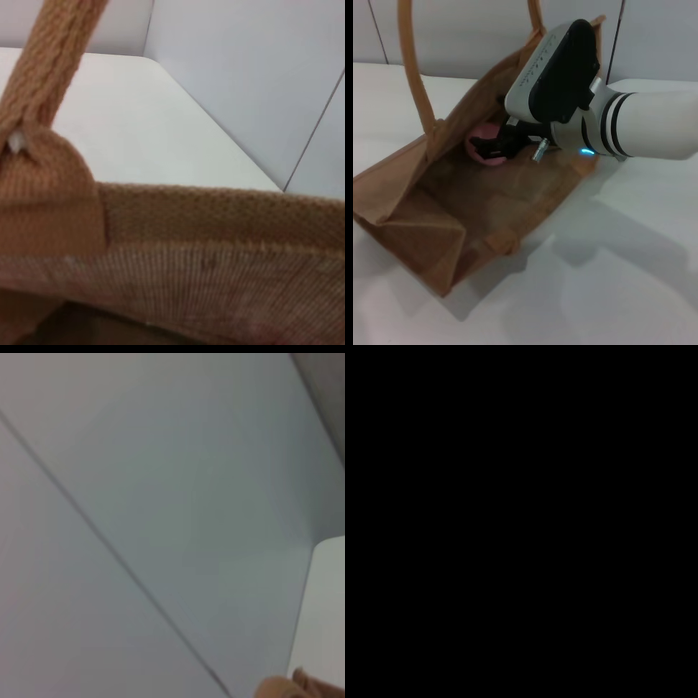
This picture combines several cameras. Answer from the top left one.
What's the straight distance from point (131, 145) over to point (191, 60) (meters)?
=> 0.225 meters
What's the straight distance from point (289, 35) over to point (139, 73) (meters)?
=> 0.277 meters
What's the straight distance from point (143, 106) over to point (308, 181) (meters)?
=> 0.242 meters
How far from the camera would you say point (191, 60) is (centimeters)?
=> 66.2 centimeters
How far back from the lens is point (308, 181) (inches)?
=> 19.0 inches
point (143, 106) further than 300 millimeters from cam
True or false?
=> true
